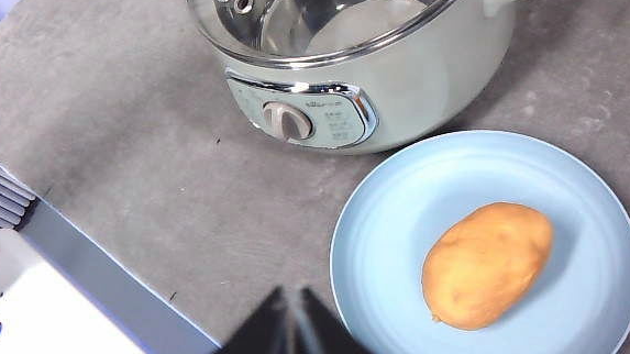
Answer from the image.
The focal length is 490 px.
i need the depth for the plate at (552, 342)
Round it. Tell me briefly. About 0.32 meters.
Estimate the distance from the camera to the lid at (294, 3). Round it. Tell me briefly. I'd say 0.47 meters.
Check whether the knob at (288, 122) measures more than 0.05 meters from side to side. Reply YES or NO. NO
What's the biggest dimension of the potato at (488, 258)? Round it. Tell me briefly. Somewhere around 0.09 meters.
Distance from the knob at (288, 122) to the potato at (488, 258)? Round it. Tell me briefly. Around 0.17 meters.
